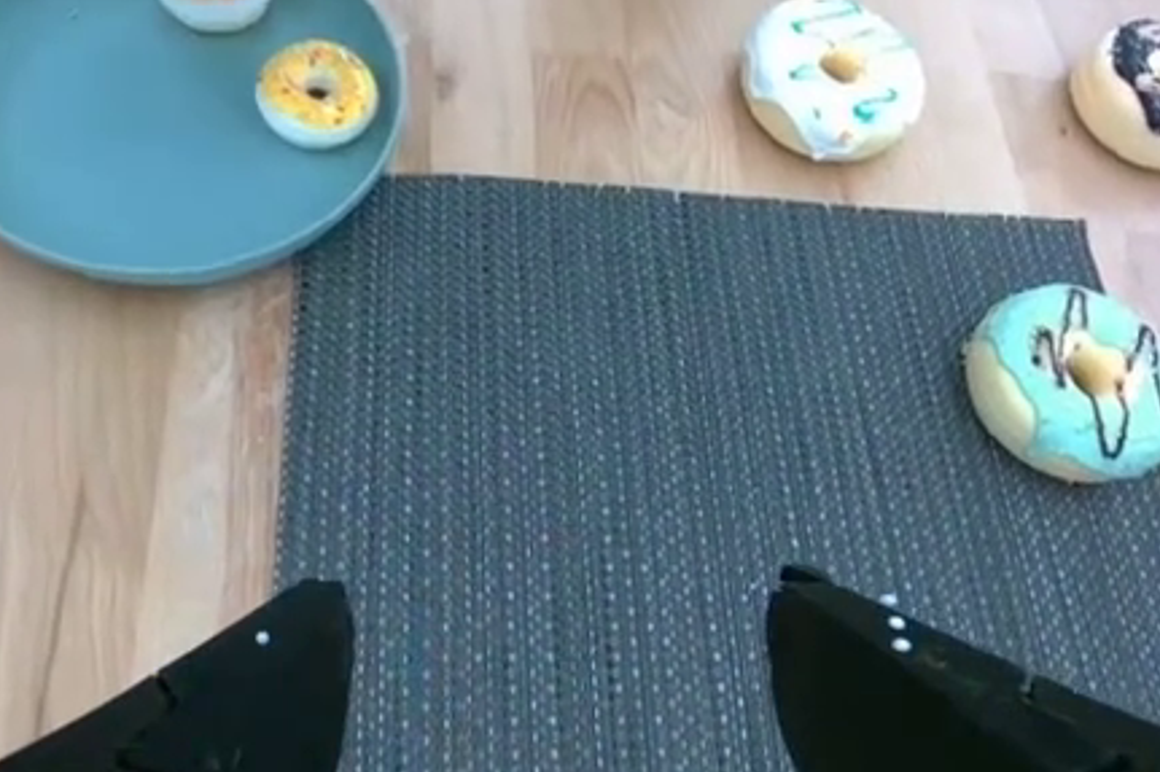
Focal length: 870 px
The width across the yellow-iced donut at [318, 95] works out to 0.047 m.
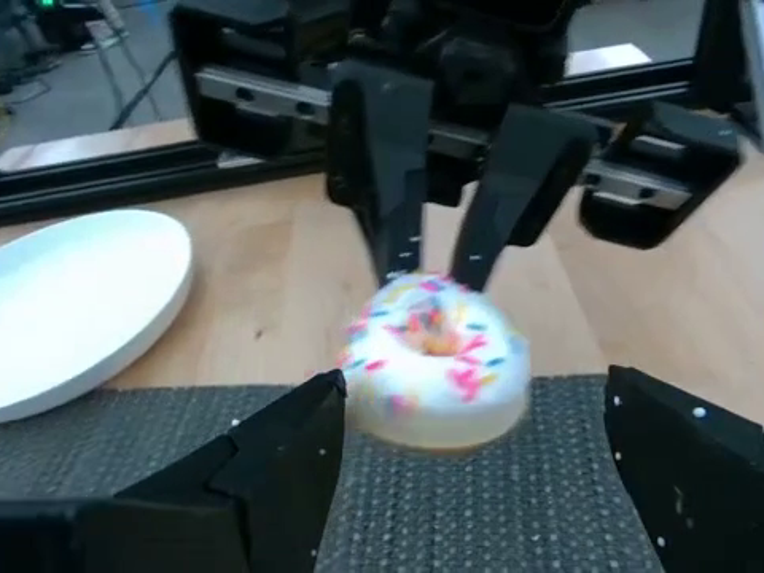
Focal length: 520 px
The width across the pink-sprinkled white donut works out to 0.042 m.
